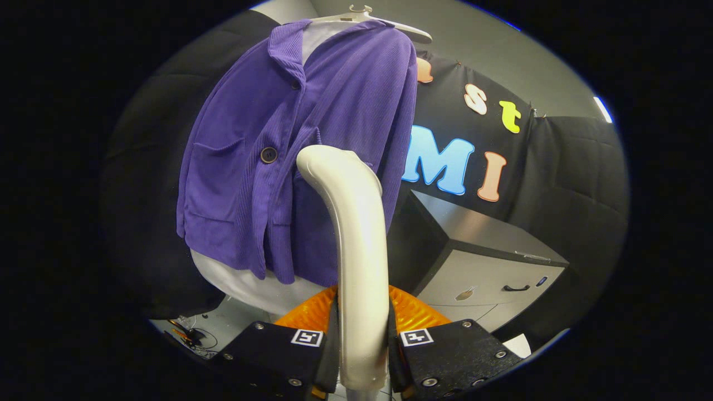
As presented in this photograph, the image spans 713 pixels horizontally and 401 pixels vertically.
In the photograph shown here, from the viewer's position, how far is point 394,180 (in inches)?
10.09

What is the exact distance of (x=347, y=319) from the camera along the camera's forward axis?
8.9cm

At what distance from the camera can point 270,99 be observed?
0.187 metres

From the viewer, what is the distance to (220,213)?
21.2cm

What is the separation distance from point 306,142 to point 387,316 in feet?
0.678

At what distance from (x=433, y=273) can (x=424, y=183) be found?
1.995ft

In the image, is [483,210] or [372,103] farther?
[483,210]

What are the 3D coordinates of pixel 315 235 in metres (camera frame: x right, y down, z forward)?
(-0.061, 0.042, 0.232)

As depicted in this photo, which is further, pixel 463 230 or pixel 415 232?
pixel 415 232

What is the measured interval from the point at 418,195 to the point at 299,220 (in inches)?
12.06

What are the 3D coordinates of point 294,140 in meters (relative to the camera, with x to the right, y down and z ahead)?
(-0.080, -0.093, 0.195)

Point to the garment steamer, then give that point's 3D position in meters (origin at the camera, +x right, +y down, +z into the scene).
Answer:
(356, 245), at (-0.003, 0.026, 0.107)

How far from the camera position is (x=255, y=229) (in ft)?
0.617

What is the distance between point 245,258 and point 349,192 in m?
0.208

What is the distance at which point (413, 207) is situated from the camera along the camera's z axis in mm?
411

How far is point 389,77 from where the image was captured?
0.199 m

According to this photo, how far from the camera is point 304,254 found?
0.780 ft

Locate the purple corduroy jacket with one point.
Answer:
(295,150)

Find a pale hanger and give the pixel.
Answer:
(390,22)

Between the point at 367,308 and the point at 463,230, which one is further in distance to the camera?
the point at 463,230
